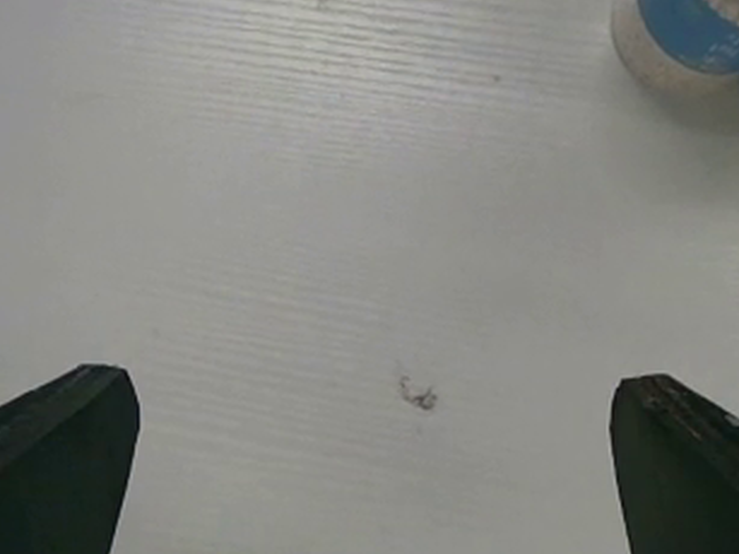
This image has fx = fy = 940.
Question: distance from camera to the spot at pixel 369,261?
Answer: roughly 36.5 centimeters

Question: distance from camera to the spot at pixel 343,210?
Answer: roughly 36.6 centimeters

Question: distance from camera to the spot at pixel 188,196?
Answer: roughly 36.8 centimeters

Question: distance from camera to the spot at pixel 444,516?
Answer: roughly 36.0 centimeters

